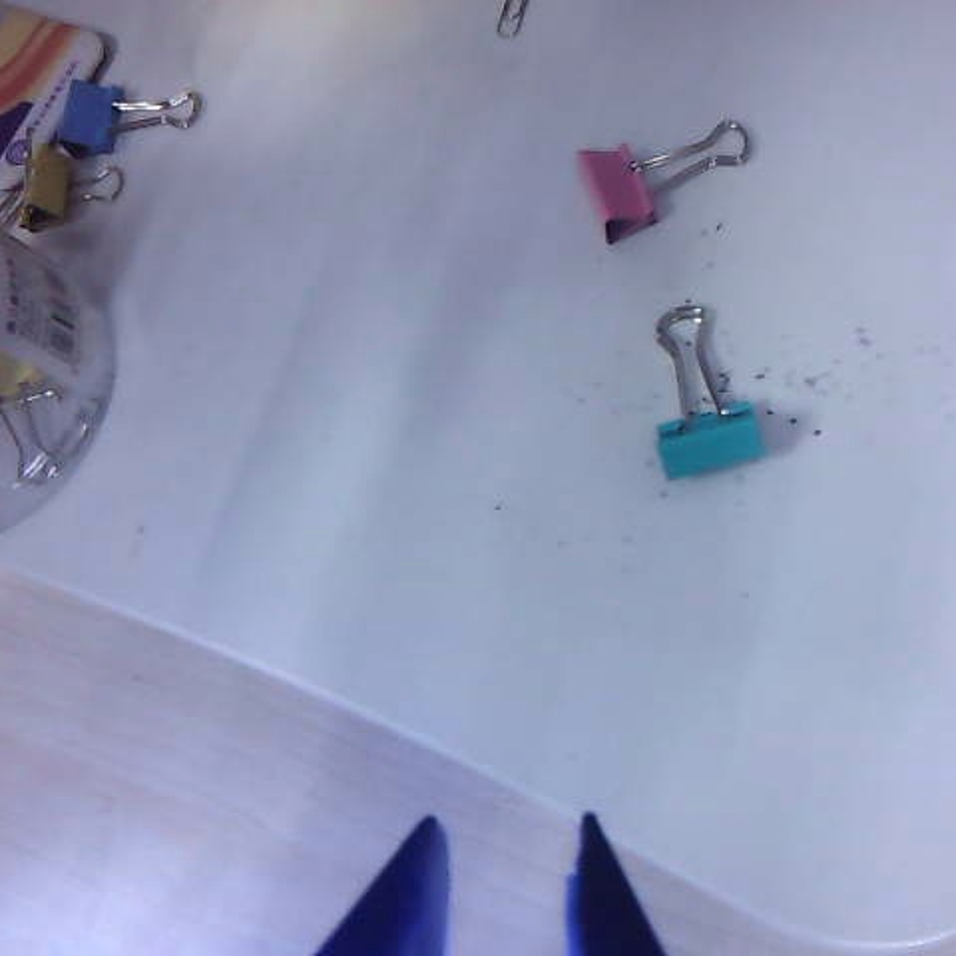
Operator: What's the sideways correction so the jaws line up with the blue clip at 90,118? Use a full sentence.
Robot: The left/right gap between the gripper fingers and the blue clip at 90,118 measures 17.4 centimetres to the left.
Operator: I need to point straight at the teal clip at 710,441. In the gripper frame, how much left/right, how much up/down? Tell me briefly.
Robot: It's 3.3 centimetres to the right and 2.9 centimetres down.
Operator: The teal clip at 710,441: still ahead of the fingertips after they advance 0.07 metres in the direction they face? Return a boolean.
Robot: true
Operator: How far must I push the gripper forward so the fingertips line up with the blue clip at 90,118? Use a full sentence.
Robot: Looking down the gripper's axis, the fingertips are behind the blue clip at 90,118 by 26.8 centimetres.
